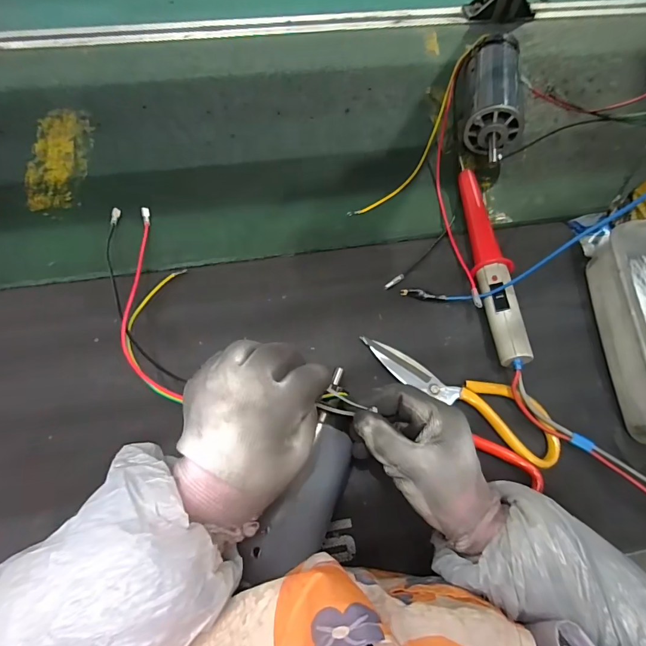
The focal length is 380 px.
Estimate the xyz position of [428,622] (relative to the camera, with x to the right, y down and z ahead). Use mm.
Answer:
(54, 154, 195)

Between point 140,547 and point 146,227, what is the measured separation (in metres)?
0.35

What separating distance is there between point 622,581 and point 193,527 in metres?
0.26

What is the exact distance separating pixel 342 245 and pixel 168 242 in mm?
194

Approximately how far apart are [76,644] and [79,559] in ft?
0.11

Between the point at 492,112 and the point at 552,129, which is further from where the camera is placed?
the point at 552,129

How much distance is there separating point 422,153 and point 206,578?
50.0cm

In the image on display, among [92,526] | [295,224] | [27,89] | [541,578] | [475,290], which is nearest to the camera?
[92,526]

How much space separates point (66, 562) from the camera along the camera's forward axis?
184mm

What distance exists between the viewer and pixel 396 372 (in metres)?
0.38

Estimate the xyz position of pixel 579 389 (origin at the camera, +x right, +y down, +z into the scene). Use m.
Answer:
(0.266, 0.068, 0.388)

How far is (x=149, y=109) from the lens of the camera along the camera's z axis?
1.712 ft

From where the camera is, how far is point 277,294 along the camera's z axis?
1.357 feet

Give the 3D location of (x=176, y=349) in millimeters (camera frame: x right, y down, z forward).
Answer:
(-146, 27, 388)

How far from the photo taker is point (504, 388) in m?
0.37

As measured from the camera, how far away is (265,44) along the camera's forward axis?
0.56 metres

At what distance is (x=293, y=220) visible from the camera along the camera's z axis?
1.474 feet

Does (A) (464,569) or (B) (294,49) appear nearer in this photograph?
(A) (464,569)

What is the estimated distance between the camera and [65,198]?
46.2cm

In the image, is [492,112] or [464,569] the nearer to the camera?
[464,569]

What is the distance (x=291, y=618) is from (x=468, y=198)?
0.43 meters

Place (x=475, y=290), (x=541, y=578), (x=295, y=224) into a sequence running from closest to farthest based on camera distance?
(x=541, y=578) < (x=475, y=290) < (x=295, y=224)

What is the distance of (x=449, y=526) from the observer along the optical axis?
257 millimetres
